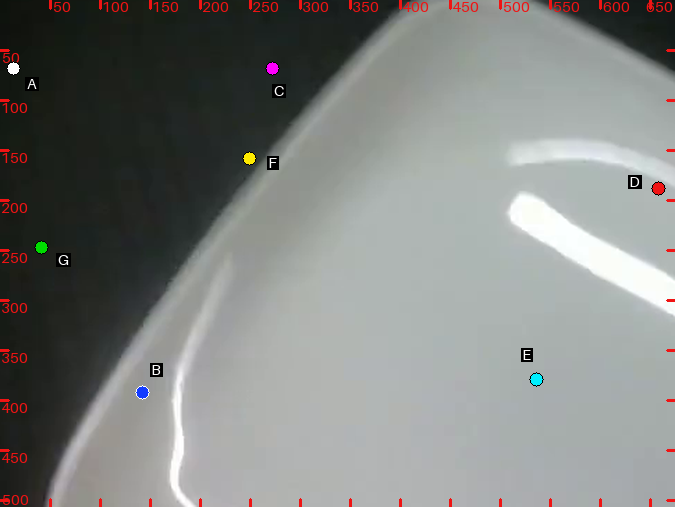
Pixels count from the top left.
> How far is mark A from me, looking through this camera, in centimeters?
43.3 cm from the camera.
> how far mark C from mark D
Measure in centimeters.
Straight line: 13.4 cm.
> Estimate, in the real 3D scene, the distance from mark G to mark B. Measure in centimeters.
Somewhere around 5.9 cm.
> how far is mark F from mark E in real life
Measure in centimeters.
About 11.8 cm, straight-line.
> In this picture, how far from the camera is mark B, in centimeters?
Depth: 40.3 cm.
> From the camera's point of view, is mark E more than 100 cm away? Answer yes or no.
No.
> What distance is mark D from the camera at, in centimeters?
Maybe 40.8 cm.
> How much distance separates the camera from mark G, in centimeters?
About 42.2 cm.
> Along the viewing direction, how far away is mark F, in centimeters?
It's 42.2 cm away.
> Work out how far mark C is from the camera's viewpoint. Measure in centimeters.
The depth is 42.7 cm.
